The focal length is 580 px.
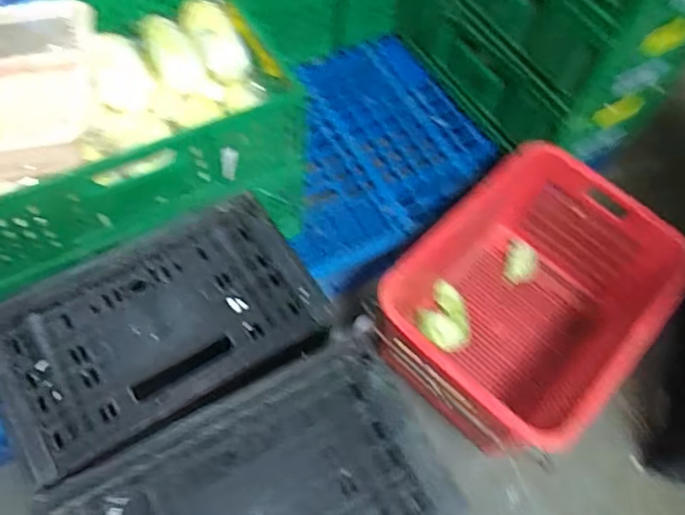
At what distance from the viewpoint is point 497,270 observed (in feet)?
4.88

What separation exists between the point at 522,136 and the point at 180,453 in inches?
44.25

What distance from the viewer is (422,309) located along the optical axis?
135.9 cm

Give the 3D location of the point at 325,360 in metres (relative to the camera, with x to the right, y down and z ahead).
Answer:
(-0.019, 0.118, 0.661)

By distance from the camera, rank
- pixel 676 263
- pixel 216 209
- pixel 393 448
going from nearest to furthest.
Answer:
pixel 393 448
pixel 216 209
pixel 676 263

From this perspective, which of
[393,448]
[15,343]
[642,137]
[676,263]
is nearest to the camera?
[393,448]

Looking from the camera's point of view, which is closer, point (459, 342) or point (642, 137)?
point (459, 342)

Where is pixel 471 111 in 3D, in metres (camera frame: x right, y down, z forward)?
(0.331, -0.374, 1.497)

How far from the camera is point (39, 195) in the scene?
2.680 feet

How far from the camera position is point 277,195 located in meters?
1.09

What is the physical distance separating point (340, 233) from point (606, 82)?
66.7 cm

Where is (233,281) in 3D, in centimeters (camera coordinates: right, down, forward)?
(-14.1, 3.2, 75.7)

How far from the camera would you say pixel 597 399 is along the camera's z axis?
100.6 centimetres

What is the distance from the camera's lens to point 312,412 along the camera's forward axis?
64.4 cm

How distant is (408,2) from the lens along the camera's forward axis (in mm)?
1488

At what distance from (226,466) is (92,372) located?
20.4cm

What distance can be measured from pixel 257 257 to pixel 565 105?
33.91 inches

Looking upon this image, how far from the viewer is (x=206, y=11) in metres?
1.07

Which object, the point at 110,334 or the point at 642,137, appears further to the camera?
the point at 642,137

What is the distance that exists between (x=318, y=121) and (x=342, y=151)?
9.5 cm

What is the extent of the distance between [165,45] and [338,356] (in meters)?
0.75

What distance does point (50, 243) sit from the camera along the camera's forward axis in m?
0.92
